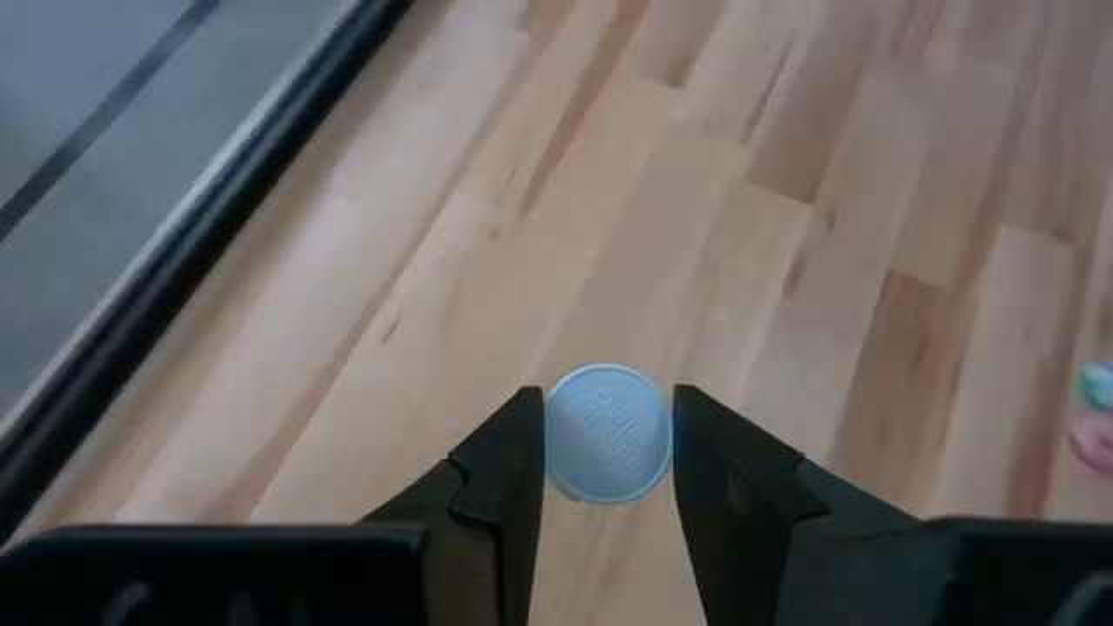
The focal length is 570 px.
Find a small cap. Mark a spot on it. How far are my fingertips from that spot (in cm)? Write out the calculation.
Where the fingertips would meet: pixel (612, 416), depth ~ 11.0 cm
Small cap: pixel (609, 419), depth ~ 11.0 cm
Ahead = object depth - fingertip depth = 11.0 - 11.0 = 0.0 cm
Right of the fingertips ~ -0.1 cm
Down from the fingertips ~ 0.1 cm
Total distance = sqrt(ahead**2 + right**2 + down**2) = sqrt(0.0**2 + (-0.1)**2 + 0.1**2) = 0.1 cm
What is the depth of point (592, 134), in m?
0.327
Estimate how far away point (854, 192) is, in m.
0.303
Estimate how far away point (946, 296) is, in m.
0.278
